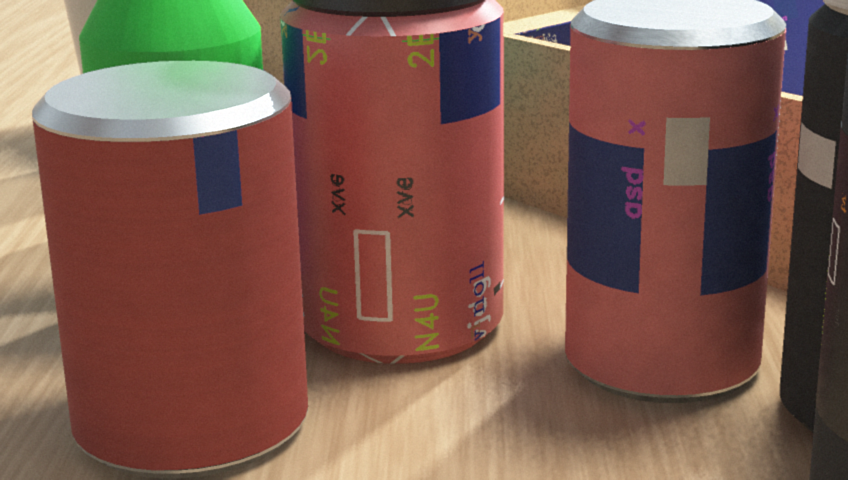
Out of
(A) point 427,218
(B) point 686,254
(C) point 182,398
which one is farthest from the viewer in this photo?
(A) point 427,218

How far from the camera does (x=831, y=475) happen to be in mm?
352

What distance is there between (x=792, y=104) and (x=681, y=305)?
117 millimetres

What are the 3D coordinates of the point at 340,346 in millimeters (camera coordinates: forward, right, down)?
(478, -29, 37)

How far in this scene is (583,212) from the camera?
441 mm

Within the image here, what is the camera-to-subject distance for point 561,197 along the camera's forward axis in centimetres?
61.3

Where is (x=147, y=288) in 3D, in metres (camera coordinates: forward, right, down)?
(0.385, -0.077, 0.013)

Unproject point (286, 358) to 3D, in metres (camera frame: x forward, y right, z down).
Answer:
(0.416, -0.041, 0.035)

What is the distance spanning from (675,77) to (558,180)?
8.10 inches

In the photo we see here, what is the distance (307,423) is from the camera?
1.449 ft

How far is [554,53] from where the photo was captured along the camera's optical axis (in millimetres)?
594

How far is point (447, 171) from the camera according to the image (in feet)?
1.489

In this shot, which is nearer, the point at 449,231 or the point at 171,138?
the point at 171,138

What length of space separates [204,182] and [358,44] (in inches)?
3.27

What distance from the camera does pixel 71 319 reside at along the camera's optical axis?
40.1 centimetres

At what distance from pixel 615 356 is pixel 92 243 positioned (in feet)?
0.554

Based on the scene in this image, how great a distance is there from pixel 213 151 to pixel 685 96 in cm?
13.9

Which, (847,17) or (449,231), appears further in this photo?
(449,231)

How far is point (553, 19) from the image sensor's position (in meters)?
0.985

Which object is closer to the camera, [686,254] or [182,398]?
[182,398]

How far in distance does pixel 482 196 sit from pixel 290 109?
89 millimetres

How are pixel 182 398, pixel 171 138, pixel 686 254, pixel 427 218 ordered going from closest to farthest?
1. pixel 171 138
2. pixel 182 398
3. pixel 686 254
4. pixel 427 218

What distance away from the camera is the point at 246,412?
407mm
